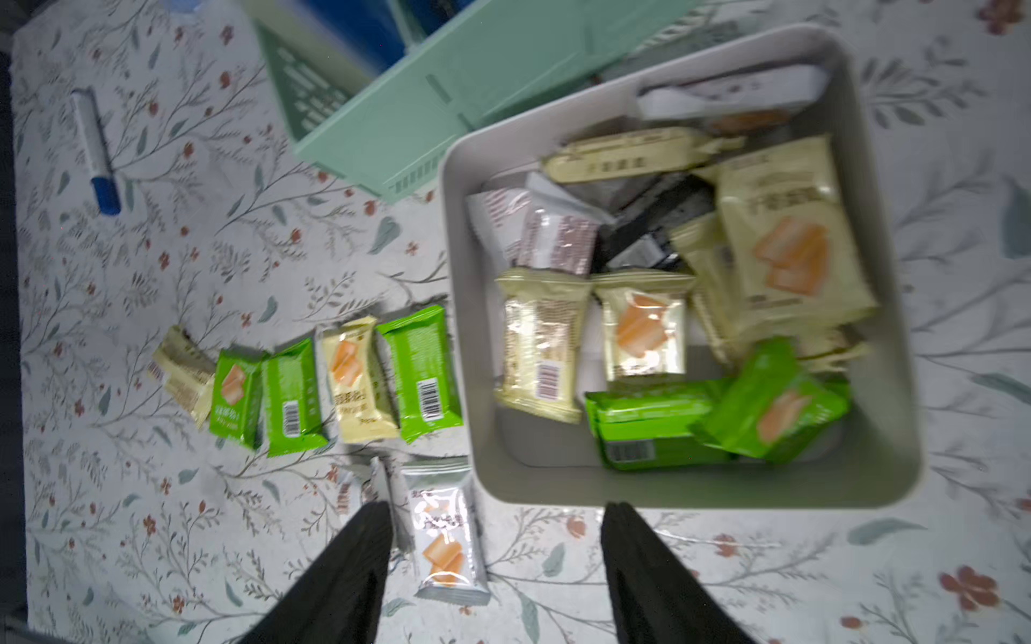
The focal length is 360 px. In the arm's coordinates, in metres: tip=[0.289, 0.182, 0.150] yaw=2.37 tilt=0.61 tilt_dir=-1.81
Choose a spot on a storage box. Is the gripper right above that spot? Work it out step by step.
Storage box: pixel (535, 457)
Spot straight below the gripper: (573, 419)
Error right in the image ≈ -0.027 m
Error up in the image ≈ -0.028 m
Image right, in the arm's axes = (cos(yaw), sin(yaw)) = (cos(2.37), sin(2.37)) = (-0.717, 0.697)
Image up, in the arm's axes = (-sin(yaw), cos(yaw)) = (-0.697, -0.717)
Move = error right × image right + error up × image up = -0.027 × (-0.717, 0.697) + (-0.028) × (-0.697, -0.717) = (0.039, 0.001) m
Goal = tip + move = (0.289, 0.182) + (0.039, 0.001) = (0.328, 0.183) m
Length of the move = √(0.039² + 0.001²) = 0.039 m
Lined up (within 0.02 m)? 0.039 ≥ 0.02, so no
